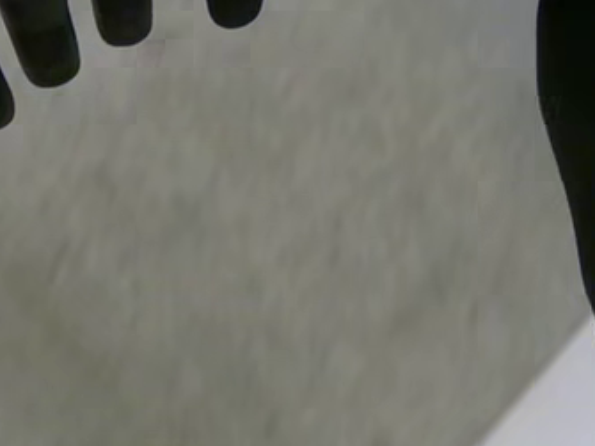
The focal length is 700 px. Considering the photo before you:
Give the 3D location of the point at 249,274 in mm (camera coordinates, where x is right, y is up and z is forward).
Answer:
(-50, -54, 718)

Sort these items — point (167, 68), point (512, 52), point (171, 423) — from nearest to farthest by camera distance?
point (171, 423)
point (167, 68)
point (512, 52)

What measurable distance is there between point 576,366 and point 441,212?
0.23 m

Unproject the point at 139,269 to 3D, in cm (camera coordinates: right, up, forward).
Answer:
(-15.5, -4.5, 67.2)

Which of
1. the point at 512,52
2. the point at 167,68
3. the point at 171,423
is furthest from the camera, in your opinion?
the point at 512,52

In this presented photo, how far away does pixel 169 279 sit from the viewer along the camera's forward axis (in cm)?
68.0

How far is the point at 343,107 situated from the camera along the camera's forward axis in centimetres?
84.2

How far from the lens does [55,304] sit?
628 mm

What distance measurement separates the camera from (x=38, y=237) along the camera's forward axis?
0.64 metres

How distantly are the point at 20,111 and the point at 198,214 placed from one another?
7.94 inches

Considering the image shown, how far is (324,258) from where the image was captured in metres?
0.76

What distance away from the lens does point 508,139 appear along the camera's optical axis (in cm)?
93.4

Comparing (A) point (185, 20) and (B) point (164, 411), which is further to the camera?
(A) point (185, 20)

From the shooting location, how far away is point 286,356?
70.3 cm

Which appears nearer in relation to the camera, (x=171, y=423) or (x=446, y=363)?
(x=171, y=423)

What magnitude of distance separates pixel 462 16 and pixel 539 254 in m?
0.34

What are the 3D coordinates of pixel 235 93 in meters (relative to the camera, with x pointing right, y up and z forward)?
(-0.070, 0.144, 0.787)

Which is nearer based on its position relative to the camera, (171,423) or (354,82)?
(171,423)

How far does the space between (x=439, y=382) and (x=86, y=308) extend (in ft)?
1.27

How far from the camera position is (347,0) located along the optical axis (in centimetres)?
90.3

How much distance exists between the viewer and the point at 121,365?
633 mm

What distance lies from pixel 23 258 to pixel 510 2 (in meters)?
0.76

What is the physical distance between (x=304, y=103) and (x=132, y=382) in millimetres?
378
